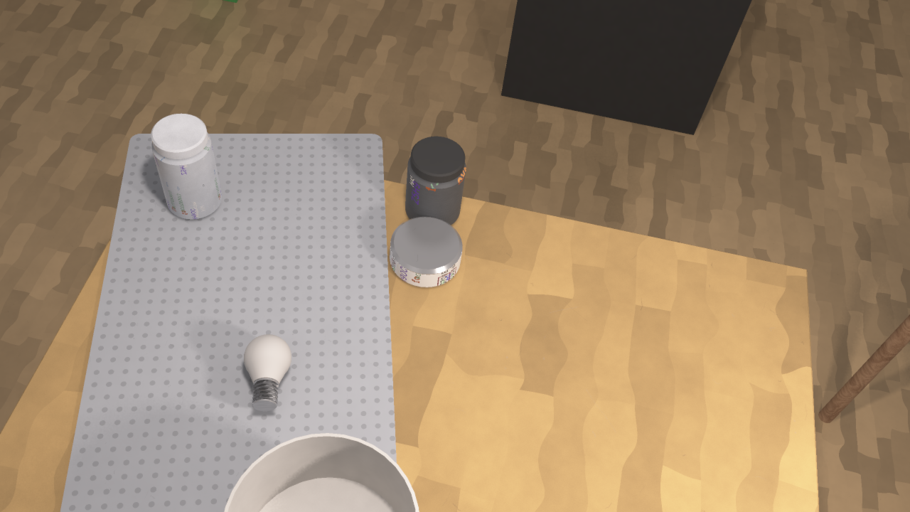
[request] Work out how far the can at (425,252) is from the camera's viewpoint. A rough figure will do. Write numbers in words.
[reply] one hundred two centimetres
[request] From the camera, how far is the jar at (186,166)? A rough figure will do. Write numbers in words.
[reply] ninety-eight centimetres
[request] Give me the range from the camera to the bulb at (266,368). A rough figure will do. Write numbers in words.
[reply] ninety centimetres
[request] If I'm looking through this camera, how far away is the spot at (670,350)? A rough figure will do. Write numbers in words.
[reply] one hundred one centimetres
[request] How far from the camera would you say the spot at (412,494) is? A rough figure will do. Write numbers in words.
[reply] seventy-eight centimetres
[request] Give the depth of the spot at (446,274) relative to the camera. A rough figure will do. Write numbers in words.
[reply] one hundred two centimetres
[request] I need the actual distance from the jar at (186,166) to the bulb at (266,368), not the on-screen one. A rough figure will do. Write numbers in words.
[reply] twenty-five centimetres
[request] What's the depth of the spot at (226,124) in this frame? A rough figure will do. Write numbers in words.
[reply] two hundred three centimetres
